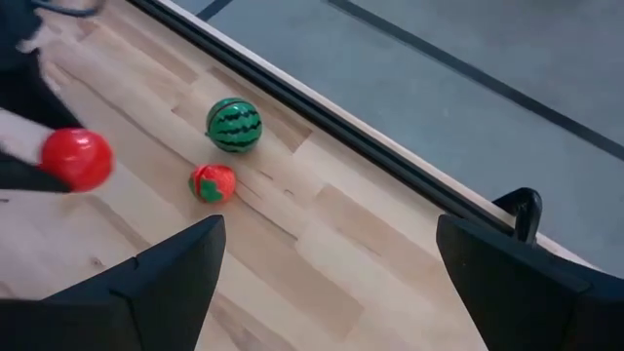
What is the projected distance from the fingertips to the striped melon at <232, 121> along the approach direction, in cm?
About 24.4 cm along the axis.
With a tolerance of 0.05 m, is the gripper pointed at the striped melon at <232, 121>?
No
